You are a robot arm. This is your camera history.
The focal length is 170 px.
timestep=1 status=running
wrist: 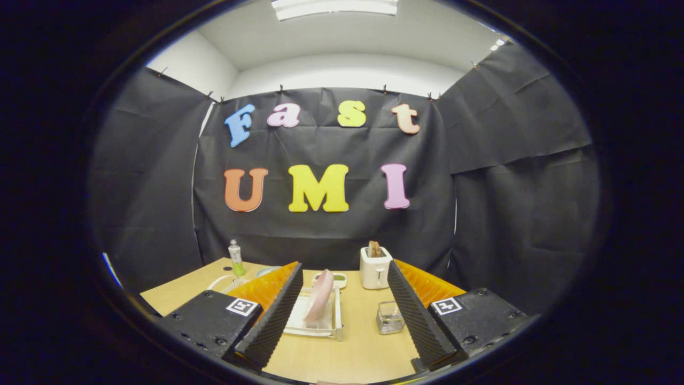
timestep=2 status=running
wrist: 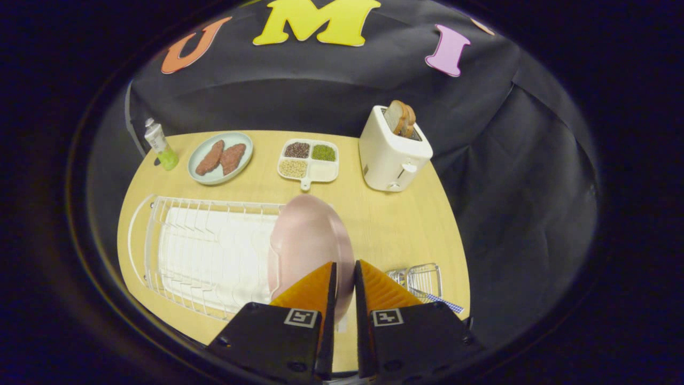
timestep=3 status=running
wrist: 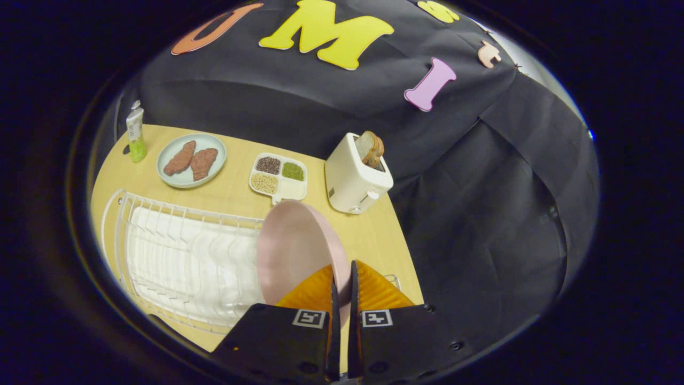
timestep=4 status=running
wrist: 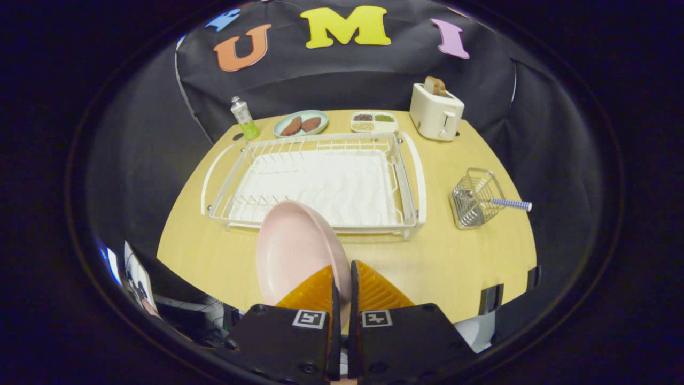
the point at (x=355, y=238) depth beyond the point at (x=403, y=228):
6.5 cm.
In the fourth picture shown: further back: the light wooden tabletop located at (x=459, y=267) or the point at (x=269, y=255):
The light wooden tabletop located at (x=459, y=267).
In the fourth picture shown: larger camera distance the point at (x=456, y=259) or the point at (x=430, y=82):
The point at (x=430, y=82).
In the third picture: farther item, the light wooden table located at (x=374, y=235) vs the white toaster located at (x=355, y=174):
The light wooden table.
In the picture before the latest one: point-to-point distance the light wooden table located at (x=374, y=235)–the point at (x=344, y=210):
13.7 cm.
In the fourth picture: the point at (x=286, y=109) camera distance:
67.7 cm.
